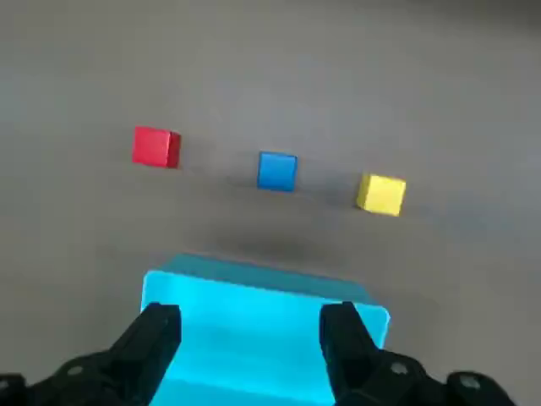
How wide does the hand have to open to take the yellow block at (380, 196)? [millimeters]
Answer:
roughly 60 mm
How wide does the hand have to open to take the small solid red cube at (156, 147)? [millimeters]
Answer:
roughly 61 mm
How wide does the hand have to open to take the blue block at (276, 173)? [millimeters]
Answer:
roughly 49 mm
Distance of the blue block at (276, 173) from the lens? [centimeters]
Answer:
roughly 44.3 cm
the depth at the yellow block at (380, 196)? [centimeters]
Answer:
roughly 44.6 cm
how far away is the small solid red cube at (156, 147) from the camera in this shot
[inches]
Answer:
roughly 17.2 in
